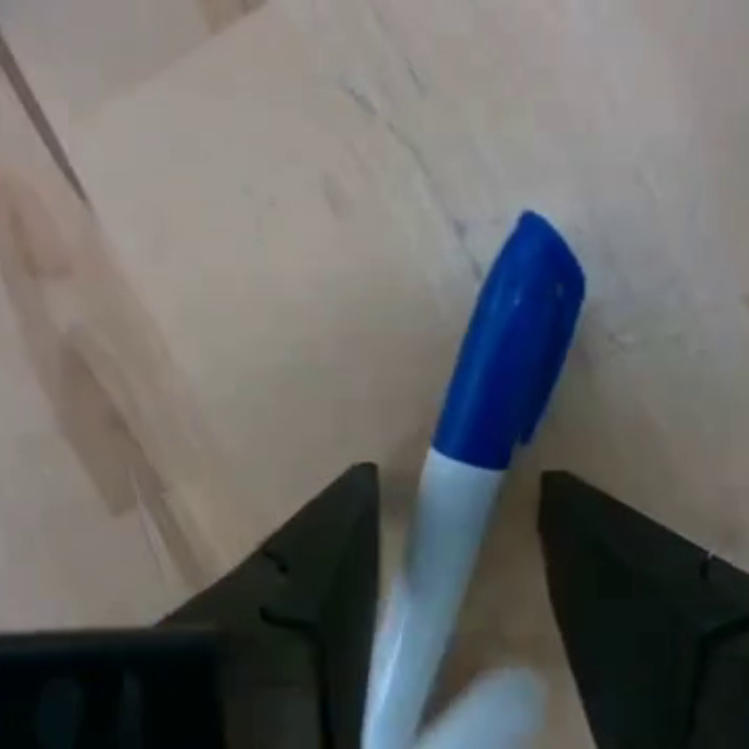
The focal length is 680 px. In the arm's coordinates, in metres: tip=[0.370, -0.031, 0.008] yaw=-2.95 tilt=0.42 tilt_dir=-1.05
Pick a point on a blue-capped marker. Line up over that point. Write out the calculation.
Blue-capped marker: pixel (523, 319)
Spot straight below the gripper: (469, 498)
Offset right in the picture ≈ 0.008 m
Offset up in the picture ≈ 0.027 m
Picture right, in the arm's axes = (cos(yaw), sin(yaw)) = (cos(-2.95), sin(-2.95)) = (-0.982, -0.190)
Picture up, in the arm's axes = (-sin(yaw), cos(yaw)) = (0.190, -0.982)
Move = offset right × picture right + offset up × picture up = 0.008 × (-0.982, -0.190) + 0.027 × (0.190, -0.982) = (-0.003, -0.028) m
Target = tip + move = (0.370, -0.031) + (-0.003, -0.028) = (0.367, -0.059) m
Distance to move = √((-0.003)² + (-0.028)²) = 0.028 m
Lined up before moving (within 0.02 m)? 0.028 ≥ 0.02, so no
